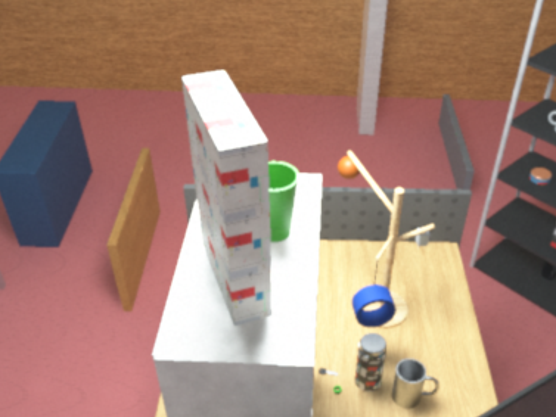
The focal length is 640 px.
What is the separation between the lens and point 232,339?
886 millimetres

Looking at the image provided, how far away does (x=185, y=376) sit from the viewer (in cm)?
88.1

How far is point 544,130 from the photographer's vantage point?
99.49 inches

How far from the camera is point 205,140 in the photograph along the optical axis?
2.599ft

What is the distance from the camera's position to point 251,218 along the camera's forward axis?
2.616ft

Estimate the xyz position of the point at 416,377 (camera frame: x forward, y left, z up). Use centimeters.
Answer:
(149.8, -33.1, -40.5)

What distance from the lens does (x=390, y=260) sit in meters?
1.601

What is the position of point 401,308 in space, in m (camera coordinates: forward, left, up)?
(1.714, -0.336, -0.272)

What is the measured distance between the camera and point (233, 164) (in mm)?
741

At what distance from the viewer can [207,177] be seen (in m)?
0.844

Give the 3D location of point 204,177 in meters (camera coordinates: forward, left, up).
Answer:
(0.868, 0.097, 0.041)

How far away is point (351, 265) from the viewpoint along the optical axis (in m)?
1.870
